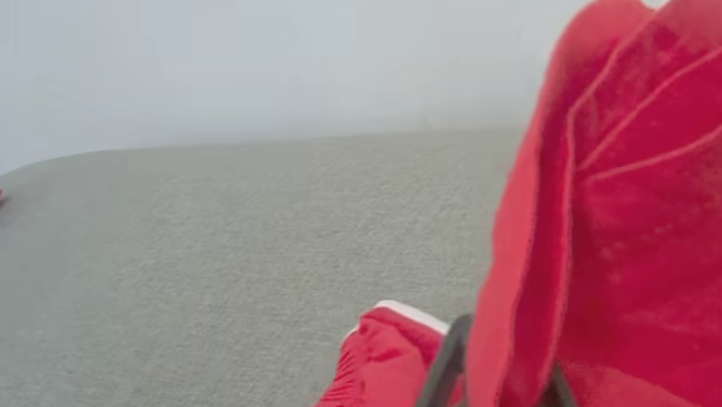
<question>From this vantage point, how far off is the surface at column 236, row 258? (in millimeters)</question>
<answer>approx. 360 millimeters</answer>
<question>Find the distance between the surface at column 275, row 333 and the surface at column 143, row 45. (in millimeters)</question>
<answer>approx. 480 millimeters</answer>
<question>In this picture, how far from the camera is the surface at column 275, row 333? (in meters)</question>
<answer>approx. 0.293 meters</answer>
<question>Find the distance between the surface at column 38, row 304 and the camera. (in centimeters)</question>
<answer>approx. 40.6 centimeters</answer>
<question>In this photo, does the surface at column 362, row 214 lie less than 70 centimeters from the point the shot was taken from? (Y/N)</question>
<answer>Y</answer>
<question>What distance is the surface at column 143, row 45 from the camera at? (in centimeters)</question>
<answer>approx. 69.4 centimeters</answer>
